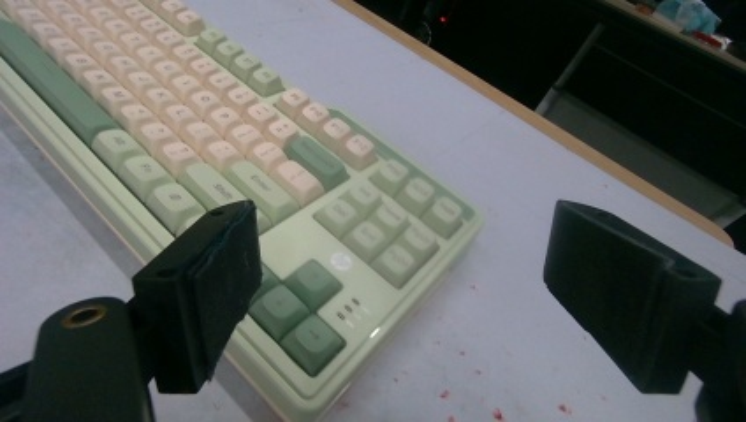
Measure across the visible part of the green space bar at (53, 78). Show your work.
Real size ≈ 1.8 cm
Endpoints: (38, 94), (62, 70)
Size in pixels = sqrt((62 - 38)^2 + (94 - 70)^2) = 34 px
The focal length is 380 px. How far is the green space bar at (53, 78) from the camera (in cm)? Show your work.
Distance from the camera = focal length * real size / size in pixels = 380 * 1.8 / 34 = 20.1 cm
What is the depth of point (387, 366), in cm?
17.9
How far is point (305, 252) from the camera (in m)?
0.180
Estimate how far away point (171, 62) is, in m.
0.241
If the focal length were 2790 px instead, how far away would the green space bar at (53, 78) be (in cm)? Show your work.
Distance from the camera = focal length * real size / size in pixels = 2790 * 1.8 / 34 = 147.7 cm
